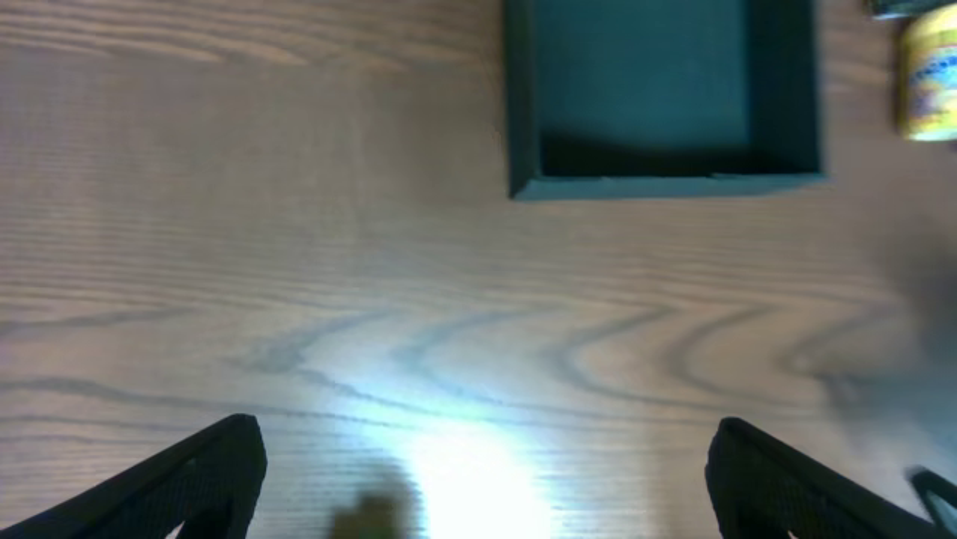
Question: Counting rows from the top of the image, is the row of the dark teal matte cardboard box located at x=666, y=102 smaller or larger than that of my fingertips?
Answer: The row number is smaller for the dark teal matte cardboard box located at x=666, y=102.

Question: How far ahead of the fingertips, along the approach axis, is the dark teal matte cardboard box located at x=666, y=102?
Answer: Around 333 millimeters to go.

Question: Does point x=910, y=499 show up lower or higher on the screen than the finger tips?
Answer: In the 2D image, point x=910, y=499 appears lower than the finger tips.

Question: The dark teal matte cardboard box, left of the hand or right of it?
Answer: Right, that's it.

